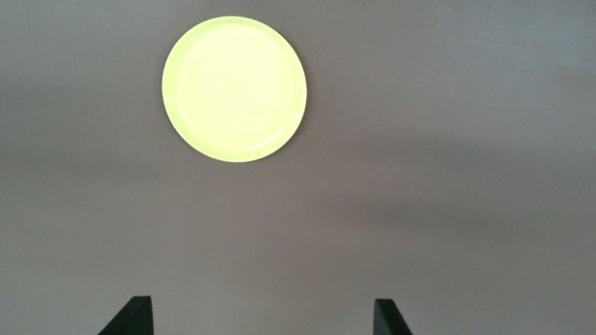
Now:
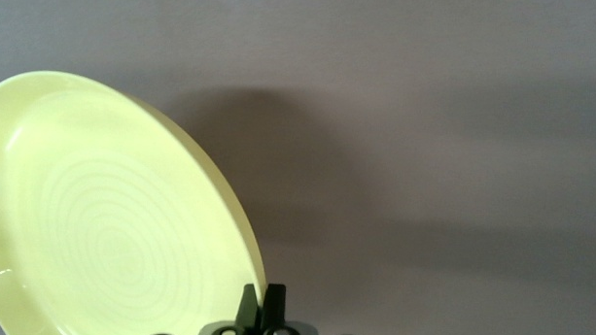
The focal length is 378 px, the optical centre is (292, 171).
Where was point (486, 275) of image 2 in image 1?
[355, 135]
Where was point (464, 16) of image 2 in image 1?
[350, 12]
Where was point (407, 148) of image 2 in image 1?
[323, 70]
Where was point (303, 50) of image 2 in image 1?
[280, 18]
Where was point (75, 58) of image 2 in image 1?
[148, 4]
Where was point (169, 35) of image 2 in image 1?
[210, 0]
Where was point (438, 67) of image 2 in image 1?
[338, 33]
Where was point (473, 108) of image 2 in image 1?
[352, 53]
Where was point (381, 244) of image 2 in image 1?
[308, 119]
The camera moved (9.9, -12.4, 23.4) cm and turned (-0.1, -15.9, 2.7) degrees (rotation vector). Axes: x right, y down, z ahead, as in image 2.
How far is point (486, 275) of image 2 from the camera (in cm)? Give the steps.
Match in image 1: (355, 135)
Lens distortion: small
Without the rotation = (355, 135) rotated by (0.1, 15.9, -2.7) degrees = (469, 125)
Parallax in y = 125 - 275 = -150 px
Pixels from centre = 125 - 171 = -46 px
Depth = (focal length · move down - pixels from centre · move ahead) / parallax = (378 · (-12.4) - (-46) · 23.4) / (-150) = (-4687.2 - (-1076.4)) / (-150) = -3610.8 / (-150) = 24.1 cm
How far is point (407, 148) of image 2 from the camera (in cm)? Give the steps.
Match in image 1: (323, 70)
Lens distortion: small
Without the rotation = (323, 70) rotated by (0.1, 15.9, -2.7) degrees = (429, 59)
Parallax in y = 59 - 148 = -89 px
Pixels from centre = 59 - 171 = -112 px
Depth = (focal length · move down - pixels from centre · move ahead) / parallax = (378 · (-12.4) - (-112) · 23.4) / (-89) = (-4687.2 - (-2620.8)) / (-89) = -2066.4 / (-89) = 23.2 cm
